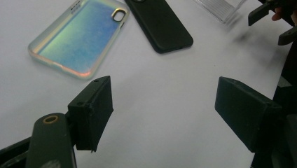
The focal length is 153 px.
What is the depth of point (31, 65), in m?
0.166
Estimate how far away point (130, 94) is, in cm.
18.6
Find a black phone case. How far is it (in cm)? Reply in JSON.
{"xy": [161, 22], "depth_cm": 25.2}
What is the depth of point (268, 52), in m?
0.332
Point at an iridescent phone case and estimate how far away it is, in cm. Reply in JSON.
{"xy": [78, 37], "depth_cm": 20.2}
